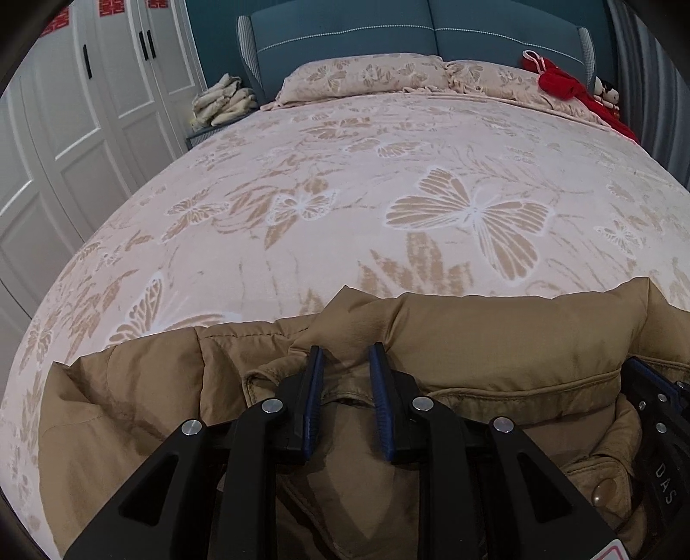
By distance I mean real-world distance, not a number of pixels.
Prompt: Let me check the distance from the spot at column 255, row 178 to the spot at column 247, row 241. No need to be exact.
Response: 15 centimeters.

Prompt: Looking at this photo, is the spot at column 255, row 178 or the spot at column 247, row 241 farther from where the picture was taken?
Response: The spot at column 255, row 178.

Prompt: Hey, which is nearer the camera, the spot at column 139, row 292 or the spot at column 331, row 402?
Response: The spot at column 331, row 402.

